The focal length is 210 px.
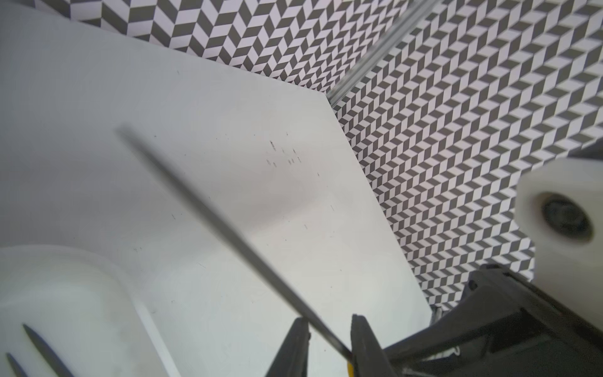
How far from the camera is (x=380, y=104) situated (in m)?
0.66

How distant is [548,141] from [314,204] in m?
0.54

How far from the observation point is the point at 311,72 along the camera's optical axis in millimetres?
587

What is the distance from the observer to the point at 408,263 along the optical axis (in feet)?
2.21

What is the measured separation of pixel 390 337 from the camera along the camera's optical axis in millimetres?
461

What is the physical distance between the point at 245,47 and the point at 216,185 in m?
0.29

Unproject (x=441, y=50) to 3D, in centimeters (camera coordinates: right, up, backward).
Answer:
(33.0, 35.5, -54.4)

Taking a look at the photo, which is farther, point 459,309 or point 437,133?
point 437,133

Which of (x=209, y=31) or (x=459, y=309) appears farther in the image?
(x=209, y=31)

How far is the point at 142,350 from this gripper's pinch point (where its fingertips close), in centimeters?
19.4

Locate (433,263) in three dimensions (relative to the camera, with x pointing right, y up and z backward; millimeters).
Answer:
(379, -197, -669)

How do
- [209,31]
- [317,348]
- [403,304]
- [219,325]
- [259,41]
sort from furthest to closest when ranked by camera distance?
[403,304]
[259,41]
[209,31]
[317,348]
[219,325]

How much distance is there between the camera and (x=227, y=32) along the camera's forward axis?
0.38 metres

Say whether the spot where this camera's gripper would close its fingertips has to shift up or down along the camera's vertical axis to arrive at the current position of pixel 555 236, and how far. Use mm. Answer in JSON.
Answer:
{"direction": "up", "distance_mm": 35}

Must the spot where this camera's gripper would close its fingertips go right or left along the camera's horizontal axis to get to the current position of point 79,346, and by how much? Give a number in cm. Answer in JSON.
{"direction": "left", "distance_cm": 18.5}

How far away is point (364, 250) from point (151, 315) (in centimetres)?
42.7

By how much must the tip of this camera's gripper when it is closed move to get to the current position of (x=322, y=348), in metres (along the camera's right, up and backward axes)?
(0.013, -0.170, -0.232)

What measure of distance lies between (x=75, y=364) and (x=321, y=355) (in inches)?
10.83

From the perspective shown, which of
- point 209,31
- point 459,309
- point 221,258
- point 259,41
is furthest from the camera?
point 259,41

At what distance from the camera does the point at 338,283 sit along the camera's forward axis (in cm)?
41.1

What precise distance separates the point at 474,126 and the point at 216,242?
0.64 m

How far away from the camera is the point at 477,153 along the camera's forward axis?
1.799ft

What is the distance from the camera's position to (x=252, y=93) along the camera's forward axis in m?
0.45

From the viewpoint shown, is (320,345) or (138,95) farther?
(320,345)

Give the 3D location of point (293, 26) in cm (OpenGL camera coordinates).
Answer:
(-4.0, 33.0, -43.4)

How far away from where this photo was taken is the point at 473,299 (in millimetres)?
117

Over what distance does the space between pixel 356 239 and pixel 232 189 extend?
315 mm
